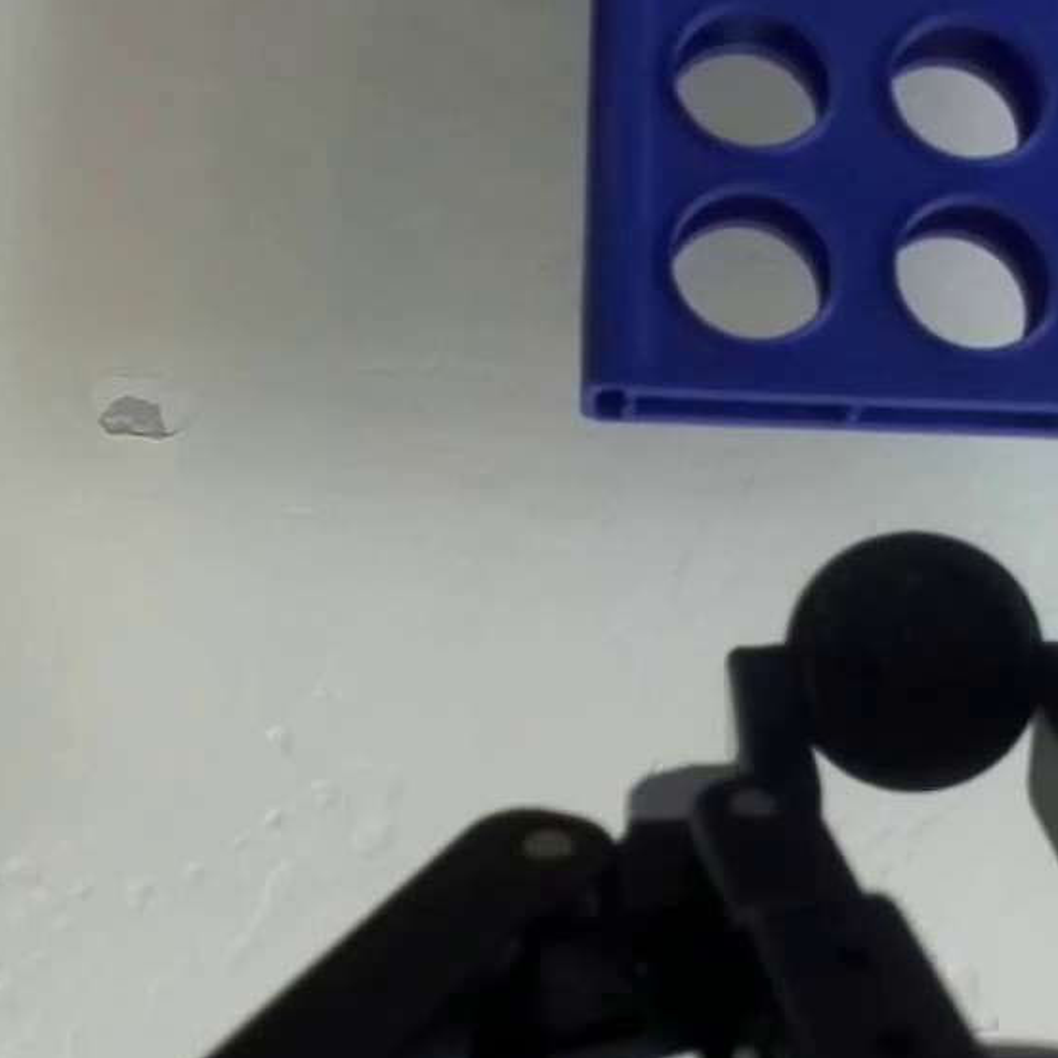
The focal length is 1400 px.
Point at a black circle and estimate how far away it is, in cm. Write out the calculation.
Location: (915, 661)
Edges: (886, 536), (950, 786)
Apparent size = √((950 − 886)² + (786 − 536)²) = 258 px
Actual size ≈ 3.1 cm
Distance = focal length × actual size ÷ apparent size = 1400 × 3.1 ÷ 258 = 16.8 cm
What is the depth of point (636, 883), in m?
0.123
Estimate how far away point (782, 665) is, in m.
0.160
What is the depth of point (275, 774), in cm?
27.7
